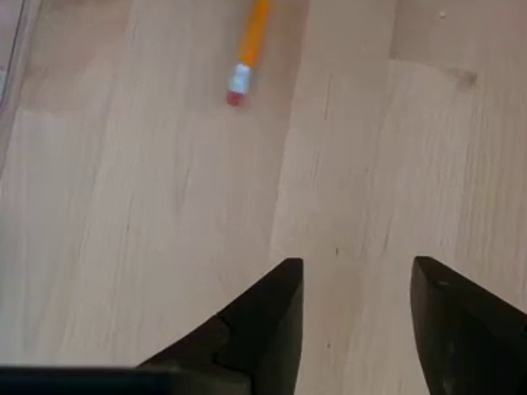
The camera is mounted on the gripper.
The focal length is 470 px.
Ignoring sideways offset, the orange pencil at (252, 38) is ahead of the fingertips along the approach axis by 6.5 inches.
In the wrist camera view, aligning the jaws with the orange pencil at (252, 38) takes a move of 1.8 inches left and 2.0 inches up.
